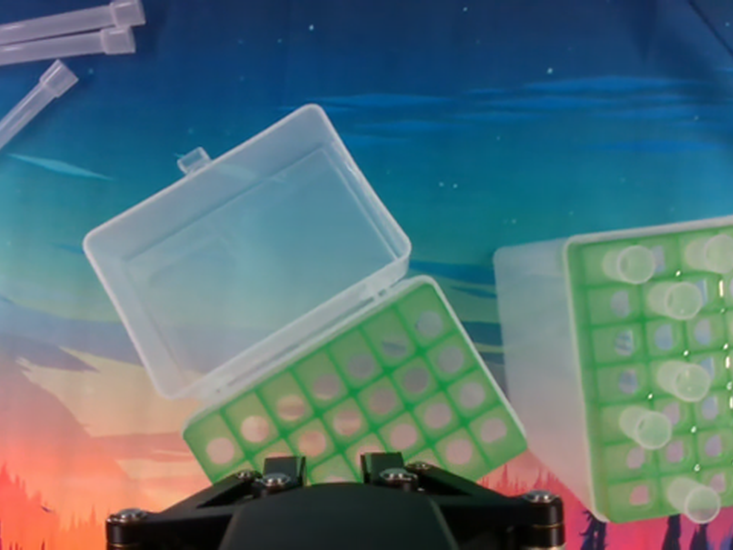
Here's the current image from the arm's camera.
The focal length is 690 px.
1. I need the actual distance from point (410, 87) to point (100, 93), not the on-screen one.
Close to 0.184 m.
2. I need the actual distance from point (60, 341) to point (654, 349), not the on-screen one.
Close to 0.322 m.
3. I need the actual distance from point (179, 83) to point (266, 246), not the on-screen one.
Close to 0.109 m.
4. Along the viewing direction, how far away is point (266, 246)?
The camera is 0.414 m from point (266, 246).
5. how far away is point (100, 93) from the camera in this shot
Its depth is about 0.403 m.
